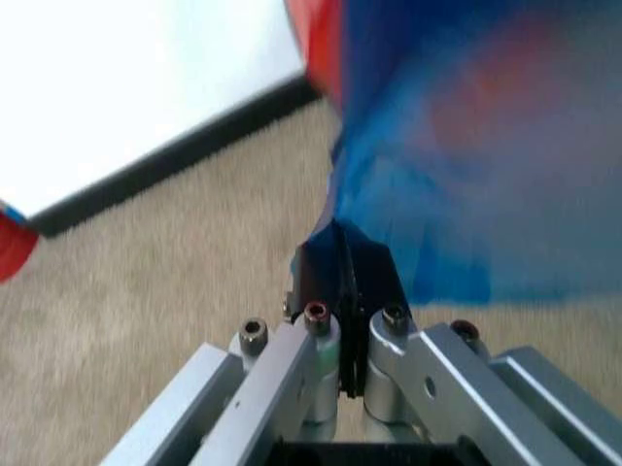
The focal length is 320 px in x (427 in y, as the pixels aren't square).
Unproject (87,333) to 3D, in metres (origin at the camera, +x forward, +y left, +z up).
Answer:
(0.485, 0.343, -0.112)

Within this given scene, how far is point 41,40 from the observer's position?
383 millimetres

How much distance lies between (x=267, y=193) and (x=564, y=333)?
38.2 cm

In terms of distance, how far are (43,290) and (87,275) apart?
0.10 meters

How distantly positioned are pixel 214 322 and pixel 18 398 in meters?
0.33

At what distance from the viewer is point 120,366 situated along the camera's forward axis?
443 millimetres

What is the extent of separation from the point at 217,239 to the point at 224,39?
21.4cm

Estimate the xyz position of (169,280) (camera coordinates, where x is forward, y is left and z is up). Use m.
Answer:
(0.479, 0.212, -0.049)

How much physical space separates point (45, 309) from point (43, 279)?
56 mm

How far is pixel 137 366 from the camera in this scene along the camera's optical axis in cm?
43.6

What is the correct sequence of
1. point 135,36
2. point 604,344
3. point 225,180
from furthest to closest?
1. point 225,180
2. point 135,36
3. point 604,344

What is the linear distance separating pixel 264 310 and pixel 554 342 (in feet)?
1.05

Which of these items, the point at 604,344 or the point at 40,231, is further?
the point at 40,231

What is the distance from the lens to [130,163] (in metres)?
0.53

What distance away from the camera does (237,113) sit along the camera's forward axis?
503 mm

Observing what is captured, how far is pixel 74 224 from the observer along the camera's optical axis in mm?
587

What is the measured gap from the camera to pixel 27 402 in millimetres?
467

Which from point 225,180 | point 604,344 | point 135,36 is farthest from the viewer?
point 225,180

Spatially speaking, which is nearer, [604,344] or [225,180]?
[604,344]

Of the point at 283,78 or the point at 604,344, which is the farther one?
the point at 283,78

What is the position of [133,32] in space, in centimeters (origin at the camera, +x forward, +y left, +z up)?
(39.8, 22.3, 19.5)

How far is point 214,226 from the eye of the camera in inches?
19.42

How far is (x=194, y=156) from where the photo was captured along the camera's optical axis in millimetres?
541
